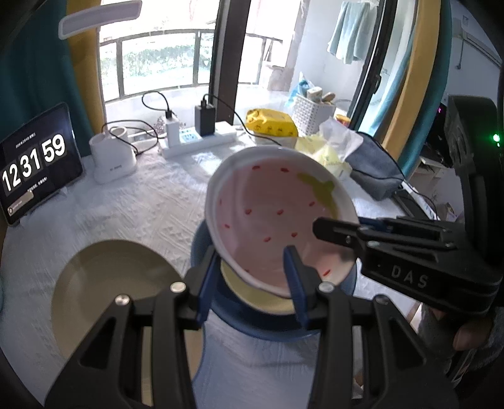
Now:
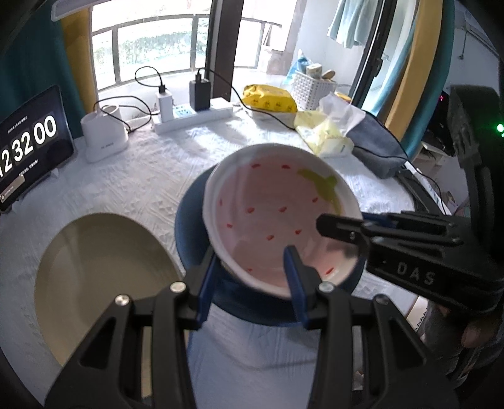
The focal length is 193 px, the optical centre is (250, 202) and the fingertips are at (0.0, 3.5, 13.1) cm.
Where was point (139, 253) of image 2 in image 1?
[153, 276]
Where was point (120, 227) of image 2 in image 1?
[133, 253]
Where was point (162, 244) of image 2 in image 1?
[174, 268]
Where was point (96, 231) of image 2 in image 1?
[112, 255]
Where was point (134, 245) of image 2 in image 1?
[148, 270]
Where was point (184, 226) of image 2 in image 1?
[193, 249]
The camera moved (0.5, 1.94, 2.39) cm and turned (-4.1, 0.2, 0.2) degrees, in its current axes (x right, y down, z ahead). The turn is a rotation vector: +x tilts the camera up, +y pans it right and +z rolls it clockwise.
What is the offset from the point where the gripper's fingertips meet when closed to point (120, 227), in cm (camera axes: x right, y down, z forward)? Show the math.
Same point in image 1: (133, 253)
Lens distortion: too large to triangulate
Depth by eye ≈ 17.0 cm
Right of the camera ≈ -13.8 cm
Down from the camera ≈ 2.7 cm
Offset = (right, down, depth) − fingertips = (-13.8, 2.7, 17.0) − (0.0, 3.5, 13.1) = (-13.8, -0.8, 3.9) cm
Is that point where the fingertips would close? no
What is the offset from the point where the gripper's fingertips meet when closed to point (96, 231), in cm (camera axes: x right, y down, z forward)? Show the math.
Same point in image 1: (112, 255)
Lens distortion: too large to triangulate
Depth by eye ≈ 16.5 cm
Right of the camera ≈ -17.4 cm
Down from the camera ≈ 3.2 cm
Offset = (right, down, depth) − fingertips = (-17.4, 3.2, 16.5) − (0.0, 3.5, 13.1) = (-17.4, -0.3, 3.4) cm
Is that point where the fingertips would close? no
